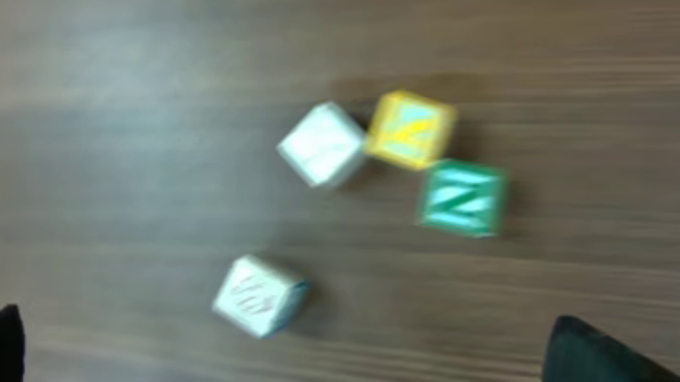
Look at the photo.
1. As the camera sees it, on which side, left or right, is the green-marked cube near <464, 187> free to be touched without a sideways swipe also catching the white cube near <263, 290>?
right
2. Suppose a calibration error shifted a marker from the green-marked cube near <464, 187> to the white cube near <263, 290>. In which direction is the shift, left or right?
left
